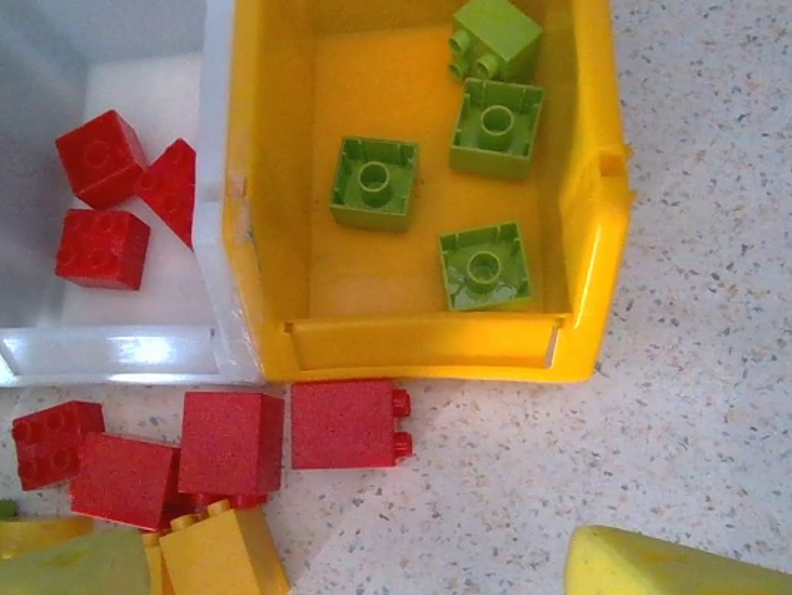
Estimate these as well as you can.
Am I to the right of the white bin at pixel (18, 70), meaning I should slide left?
Yes.
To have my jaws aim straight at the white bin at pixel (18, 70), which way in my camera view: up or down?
Up.
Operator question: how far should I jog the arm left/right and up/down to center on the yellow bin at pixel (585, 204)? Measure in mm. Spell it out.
Right: seventy millimetres / up: thirty-two millimetres.
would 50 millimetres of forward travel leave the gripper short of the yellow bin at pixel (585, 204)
Yes.
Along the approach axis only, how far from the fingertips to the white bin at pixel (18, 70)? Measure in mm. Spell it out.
Two hundred six millimetres.
